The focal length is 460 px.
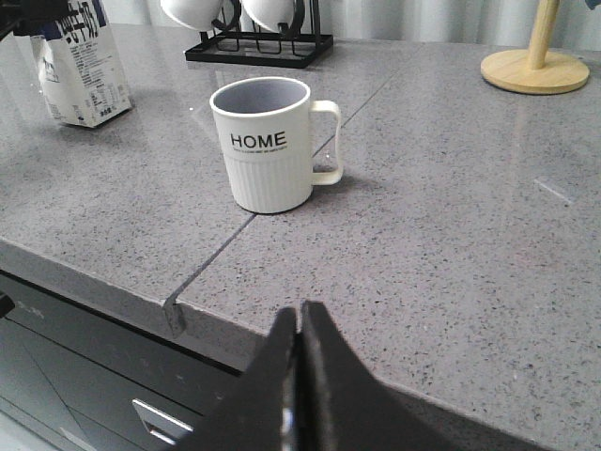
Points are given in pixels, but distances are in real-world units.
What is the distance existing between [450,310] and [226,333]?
0.497ft

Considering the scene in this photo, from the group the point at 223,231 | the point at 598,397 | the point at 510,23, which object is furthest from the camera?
the point at 510,23

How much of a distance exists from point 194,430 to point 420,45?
0.78m

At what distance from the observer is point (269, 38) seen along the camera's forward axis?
2.680 feet

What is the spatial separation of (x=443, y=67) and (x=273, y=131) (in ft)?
1.32

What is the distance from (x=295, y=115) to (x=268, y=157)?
4.0 cm

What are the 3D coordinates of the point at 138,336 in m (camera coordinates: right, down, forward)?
(-0.159, 0.122, 0.464)

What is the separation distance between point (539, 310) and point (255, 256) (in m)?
0.20

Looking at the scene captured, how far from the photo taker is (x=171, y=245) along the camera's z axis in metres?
0.39

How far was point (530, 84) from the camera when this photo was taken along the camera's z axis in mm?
554

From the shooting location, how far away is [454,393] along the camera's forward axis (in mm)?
256

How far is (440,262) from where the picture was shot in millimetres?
340

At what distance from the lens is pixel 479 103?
55.1 centimetres

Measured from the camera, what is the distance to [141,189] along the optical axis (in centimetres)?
46.4

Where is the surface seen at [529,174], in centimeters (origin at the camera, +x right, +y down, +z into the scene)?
(21.0, -3.7, 42.3)

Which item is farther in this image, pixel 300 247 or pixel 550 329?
pixel 300 247

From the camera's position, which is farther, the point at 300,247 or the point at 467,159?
the point at 467,159

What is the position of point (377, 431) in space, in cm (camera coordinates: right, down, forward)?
(1.1, 3.0, 6.3)

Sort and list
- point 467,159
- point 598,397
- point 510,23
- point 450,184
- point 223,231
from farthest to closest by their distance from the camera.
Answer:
point 510,23
point 467,159
point 450,184
point 223,231
point 598,397

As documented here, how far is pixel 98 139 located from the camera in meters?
0.57

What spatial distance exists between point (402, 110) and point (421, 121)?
0.04 m

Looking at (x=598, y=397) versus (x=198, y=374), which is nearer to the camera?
(x=598, y=397)

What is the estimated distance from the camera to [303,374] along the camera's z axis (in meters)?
0.10
